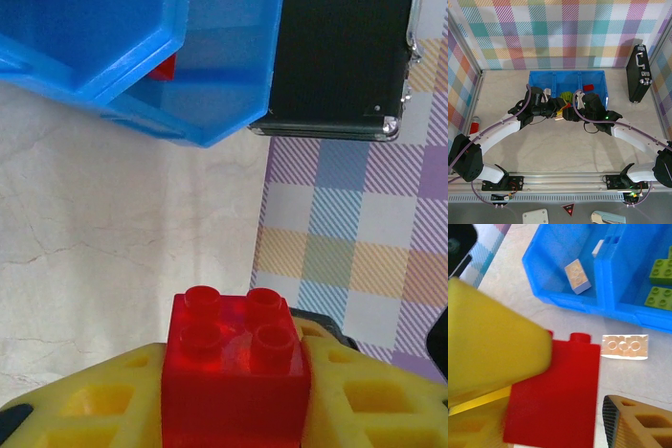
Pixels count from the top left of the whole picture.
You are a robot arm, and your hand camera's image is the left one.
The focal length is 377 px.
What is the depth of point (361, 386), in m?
0.070
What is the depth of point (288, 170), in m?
0.721
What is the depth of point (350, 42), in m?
0.476
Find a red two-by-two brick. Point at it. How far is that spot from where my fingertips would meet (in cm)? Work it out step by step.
Where the fingertips would meet: pixel (233, 361), depth ≈ 9.3 cm
Red two-by-two brick: pixel (236, 357), depth ≈ 8.1 cm
Ahead = object depth − fingertip depth = 8.1 − 9.3 = -1.2 cm
Right of the fingertips ≈ 0.1 cm
Down from the fingertips ≈ -0.5 cm
Straight-line distance = √(ahead² + right² + down²) = √((-1.2)² + 0.1² + (-0.5)²) = 1.3 cm
